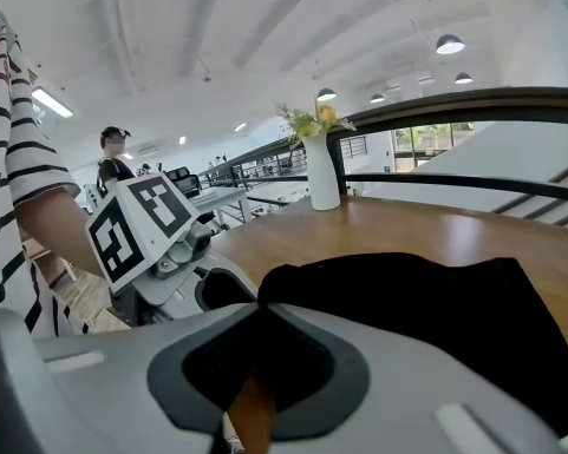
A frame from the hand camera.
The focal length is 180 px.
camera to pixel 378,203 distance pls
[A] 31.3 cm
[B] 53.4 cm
[B] 53.4 cm
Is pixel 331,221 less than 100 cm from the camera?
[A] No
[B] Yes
[B] Yes
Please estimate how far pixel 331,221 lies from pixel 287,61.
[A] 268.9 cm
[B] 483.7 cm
[B] 483.7 cm
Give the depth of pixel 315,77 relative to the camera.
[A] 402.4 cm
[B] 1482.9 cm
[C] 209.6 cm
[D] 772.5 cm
[A] 402.4 cm
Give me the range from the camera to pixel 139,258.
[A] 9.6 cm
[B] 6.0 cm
[A] 9.6 cm
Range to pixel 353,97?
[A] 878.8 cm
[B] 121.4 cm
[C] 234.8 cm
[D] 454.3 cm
[D] 454.3 cm
